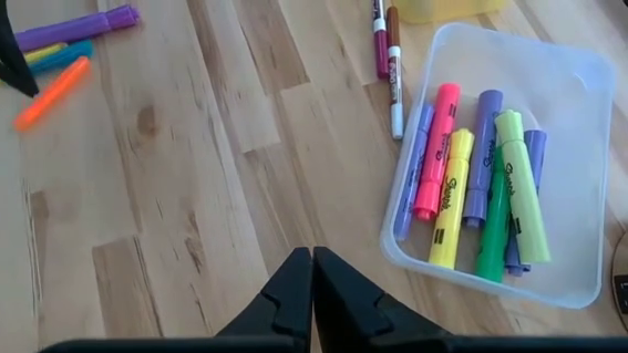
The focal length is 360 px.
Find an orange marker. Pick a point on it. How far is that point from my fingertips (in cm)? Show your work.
Where the fingertips would meet: at (315, 260), depth ≈ 10.9 cm
Orange marker: at (55, 92), depth ≈ 32.9 cm
Forward = object depth − fingertip depth = 32.9 − 10.9 = 22.0 cm
Right of the fingertips ≈ -21.8 cm
Down from the fingertips ≈ -11.8 cm
Total distance = √(forward² + right² + down²) = √(22.0² + (-21.8)² + (-11.8)²) = 33.1 cm
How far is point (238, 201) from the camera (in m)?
0.298
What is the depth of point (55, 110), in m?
0.328
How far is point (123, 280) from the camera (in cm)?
28.2
